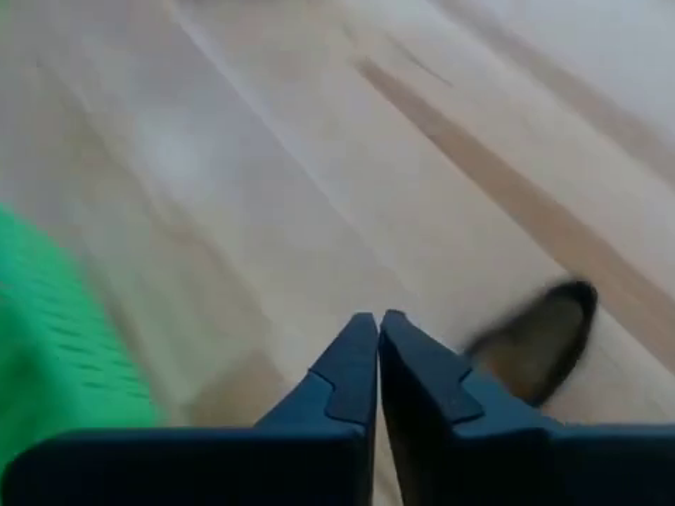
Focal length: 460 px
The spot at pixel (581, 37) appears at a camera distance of 0.170 m.
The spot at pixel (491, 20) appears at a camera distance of 0.181 m.
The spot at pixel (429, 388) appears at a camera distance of 0.067 m.
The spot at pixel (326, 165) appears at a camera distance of 0.180 m.
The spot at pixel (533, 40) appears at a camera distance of 0.174 m.
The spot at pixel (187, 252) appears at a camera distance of 0.183 m.
